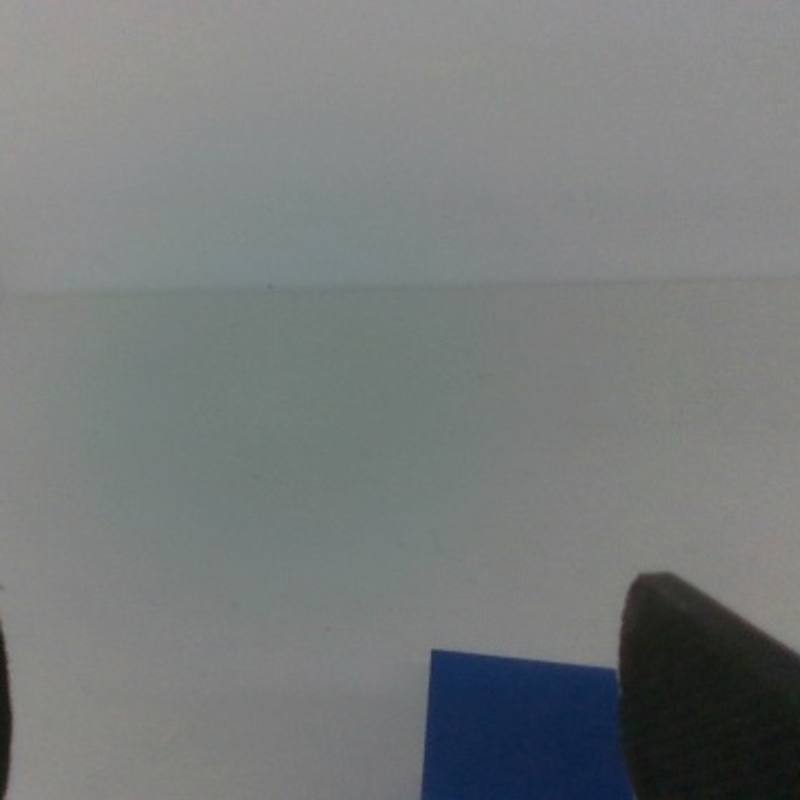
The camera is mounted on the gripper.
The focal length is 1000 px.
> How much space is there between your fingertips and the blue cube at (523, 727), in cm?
16.7 centimeters
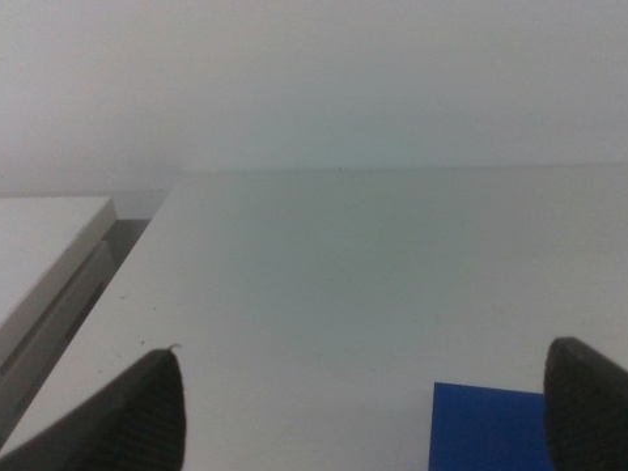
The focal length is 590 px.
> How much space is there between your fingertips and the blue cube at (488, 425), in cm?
16.7 centimeters
